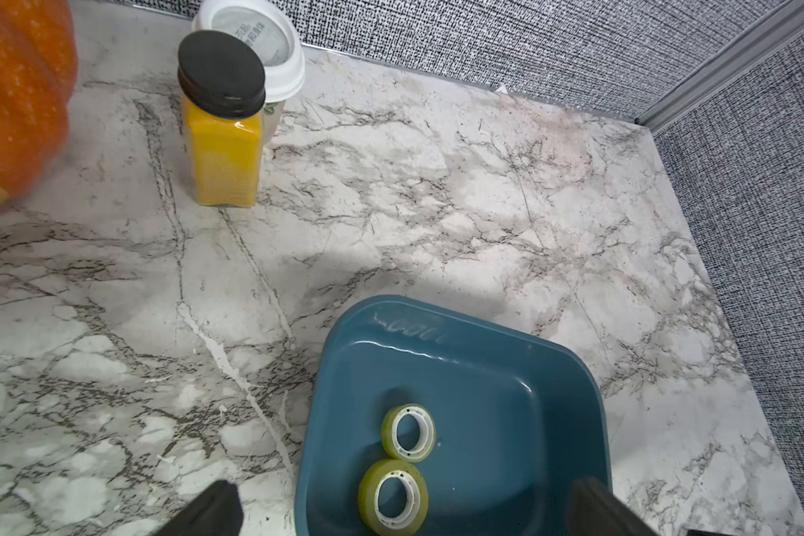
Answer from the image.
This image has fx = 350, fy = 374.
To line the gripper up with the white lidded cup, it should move 90mm left and 128mm up.
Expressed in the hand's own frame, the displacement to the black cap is 91mm left, 101mm up and 148mm forward.
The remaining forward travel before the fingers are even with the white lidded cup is 228mm.
